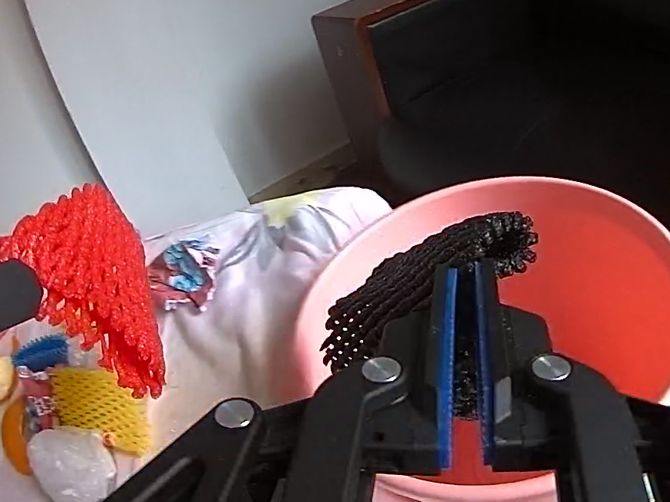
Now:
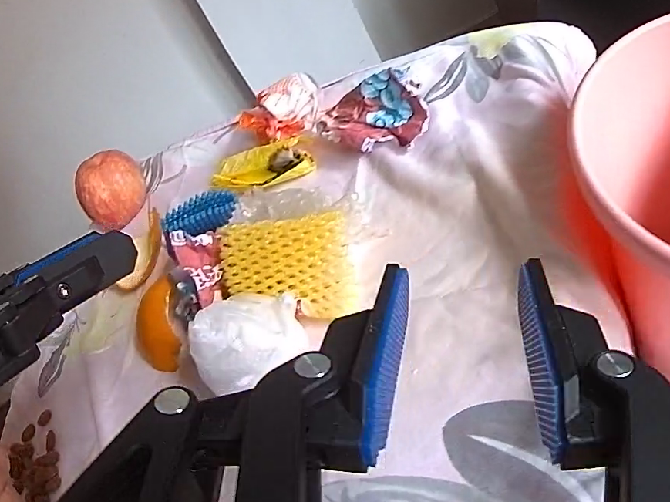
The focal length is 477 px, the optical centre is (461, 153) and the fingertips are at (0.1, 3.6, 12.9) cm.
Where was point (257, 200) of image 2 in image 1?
[81, 348]
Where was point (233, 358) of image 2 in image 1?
[56, 475]
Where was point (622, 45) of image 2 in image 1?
[370, 232]
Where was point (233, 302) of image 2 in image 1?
[57, 431]
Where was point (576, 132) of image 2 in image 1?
[304, 320]
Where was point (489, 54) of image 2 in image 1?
[277, 223]
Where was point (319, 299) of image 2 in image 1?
[122, 435]
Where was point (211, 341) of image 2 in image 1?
[43, 459]
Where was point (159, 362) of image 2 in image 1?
[18, 466]
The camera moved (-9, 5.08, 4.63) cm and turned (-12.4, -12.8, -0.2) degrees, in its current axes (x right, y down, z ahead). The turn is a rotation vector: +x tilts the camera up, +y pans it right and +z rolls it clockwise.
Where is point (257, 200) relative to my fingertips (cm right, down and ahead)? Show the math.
In image 1: (81, 348)
Lens distortion: too large to triangulate
Estimated depth ~ 28.0 cm
Right of the camera ~ -12.8 cm
Down from the camera ~ 3.0 cm
From the fingertips = (right, down, depth) - fingertips = (-12.8, 3.0, 28.0) - (0.1, 3.6, 12.9) = (-12.9, -0.6, 15.1) cm
Between the fingers? no
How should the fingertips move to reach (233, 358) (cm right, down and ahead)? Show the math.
In image 1: (56, 475)
Lens distortion: too large to triangulate
Estimated depth ~ 18.9 cm
Right of the camera ~ -10.7 cm
Down from the camera ~ 9.6 cm
From the fingertips = (right, down, depth) - fingertips = (-10.7, 9.6, 18.9) - (0.1, 3.6, 12.9) = (-10.8, 6.0, 6.0) cm
Between the fingers? no
